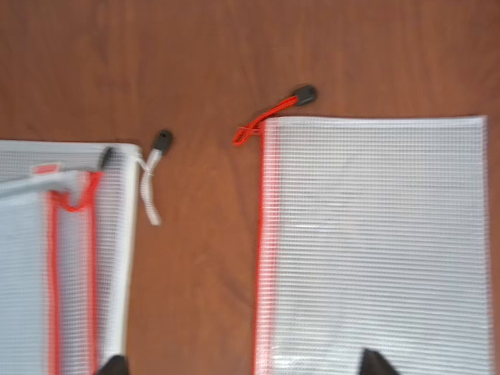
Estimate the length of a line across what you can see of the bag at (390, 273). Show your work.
Actual size ~ 17.8 cm
Endpoints: (256, 278), (488, 270)
Size in the image = sqrt((488 - 256)**2 + (278 - 270)**2) = 232 px
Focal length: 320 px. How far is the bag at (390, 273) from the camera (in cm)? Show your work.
Distance from the camera = focal length * actual size / size in the image = 320 * 17.8 / 232 = 24.6 cm
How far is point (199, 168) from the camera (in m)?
0.291
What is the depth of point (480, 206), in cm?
25.1
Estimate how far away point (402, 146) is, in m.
0.265
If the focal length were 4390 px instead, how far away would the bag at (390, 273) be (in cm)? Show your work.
Distance from the camera = focal length * actual size / size in the image = 4390 * 17.8 / 232 = 336.8 cm
